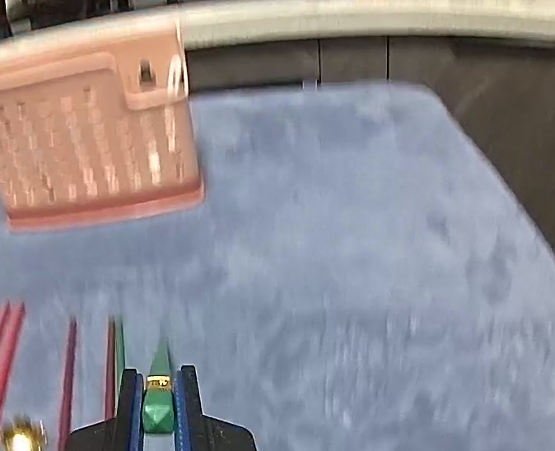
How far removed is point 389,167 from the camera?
480 millimetres

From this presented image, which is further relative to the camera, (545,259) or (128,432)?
(545,259)

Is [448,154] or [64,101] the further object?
[448,154]

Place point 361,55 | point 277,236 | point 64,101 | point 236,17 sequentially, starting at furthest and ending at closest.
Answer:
1. point 361,55
2. point 236,17
3. point 277,236
4. point 64,101

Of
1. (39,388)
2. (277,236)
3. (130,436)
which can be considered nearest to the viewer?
(130,436)

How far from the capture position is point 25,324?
33.4 centimetres

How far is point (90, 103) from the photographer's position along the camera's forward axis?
0.364 meters

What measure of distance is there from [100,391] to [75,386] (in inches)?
0.70

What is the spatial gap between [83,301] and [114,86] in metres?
0.165

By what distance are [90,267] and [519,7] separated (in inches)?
34.45

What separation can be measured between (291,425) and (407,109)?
0.415 m

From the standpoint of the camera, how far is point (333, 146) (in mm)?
511

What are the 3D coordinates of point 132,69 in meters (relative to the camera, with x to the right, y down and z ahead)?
(-0.120, -0.137, 0.415)

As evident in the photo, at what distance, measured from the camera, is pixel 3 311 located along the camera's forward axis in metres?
0.342

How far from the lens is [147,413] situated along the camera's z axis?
11.4 cm

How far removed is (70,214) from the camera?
0.423 m

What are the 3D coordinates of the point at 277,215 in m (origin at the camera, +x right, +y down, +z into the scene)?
(0.000, -0.009, 0.427)

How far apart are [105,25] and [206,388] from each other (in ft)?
2.208

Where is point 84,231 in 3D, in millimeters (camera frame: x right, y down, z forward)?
(-165, 4, 418)

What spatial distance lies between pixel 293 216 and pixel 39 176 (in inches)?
8.55

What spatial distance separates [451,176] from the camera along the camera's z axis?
469mm

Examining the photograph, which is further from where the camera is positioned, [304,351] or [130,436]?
[304,351]

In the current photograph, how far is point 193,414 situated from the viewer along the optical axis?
100 mm
